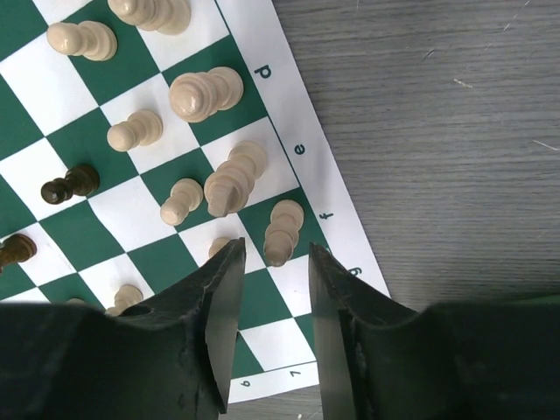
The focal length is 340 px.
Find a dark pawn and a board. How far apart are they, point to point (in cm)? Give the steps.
Dark pawn: at (80, 181), depth: about 16.8 cm
Board: at (103, 241), depth: about 19.6 cm
Offset in the image plane: about 3.2 cm
Depth offset = 19.6 - 16.8 = 2.8 cm
Straight-line distance = sqrt(offset in the image plane^2 + depth offset^2) = sqrt(3.2^2 + 2.8^2) = 4.3 cm
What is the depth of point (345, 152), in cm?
16.0
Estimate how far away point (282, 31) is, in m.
0.14
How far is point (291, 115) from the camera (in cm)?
15.5
